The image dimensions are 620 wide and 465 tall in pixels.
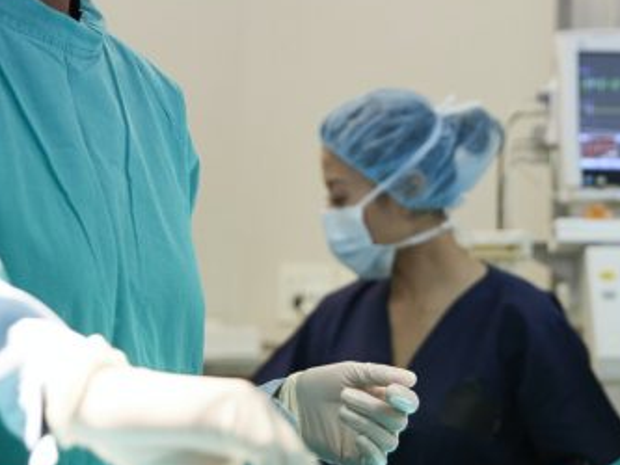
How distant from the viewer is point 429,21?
4.73 metres

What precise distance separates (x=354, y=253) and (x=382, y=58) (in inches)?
70.8

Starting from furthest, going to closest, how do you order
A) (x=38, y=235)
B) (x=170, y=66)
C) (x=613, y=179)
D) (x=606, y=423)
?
(x=170, y=66) > (x=613, y=179) > (x=606, y=423) > (x=38, y=235)

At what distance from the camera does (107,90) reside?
1.49 meters

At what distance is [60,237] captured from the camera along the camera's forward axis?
133 cm

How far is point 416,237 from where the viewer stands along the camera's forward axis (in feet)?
9.79

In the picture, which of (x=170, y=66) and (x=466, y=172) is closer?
(x=466, y=172)

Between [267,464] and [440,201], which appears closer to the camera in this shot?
[267,464]

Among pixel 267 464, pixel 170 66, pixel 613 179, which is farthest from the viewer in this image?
pixel 170 66

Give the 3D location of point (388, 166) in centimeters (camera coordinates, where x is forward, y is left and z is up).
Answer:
(303, -16, 14)

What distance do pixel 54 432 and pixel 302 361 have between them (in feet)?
6.80

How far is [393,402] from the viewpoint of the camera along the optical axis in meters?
1.42

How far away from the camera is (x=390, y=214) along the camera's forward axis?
3.05 m

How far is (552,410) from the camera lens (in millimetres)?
2654

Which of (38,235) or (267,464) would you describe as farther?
(38,235)

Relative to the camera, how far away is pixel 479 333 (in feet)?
9.03

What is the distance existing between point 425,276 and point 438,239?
86 mm

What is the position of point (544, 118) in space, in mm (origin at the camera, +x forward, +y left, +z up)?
(4537, -745, 364)

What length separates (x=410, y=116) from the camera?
118 inches

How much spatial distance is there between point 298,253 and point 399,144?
5.98 feet

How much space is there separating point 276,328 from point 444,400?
7.04 feet

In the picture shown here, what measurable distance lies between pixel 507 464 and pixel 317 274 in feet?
6.89

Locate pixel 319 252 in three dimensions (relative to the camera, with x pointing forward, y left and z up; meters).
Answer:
(4.79, -0.03, -0.06)
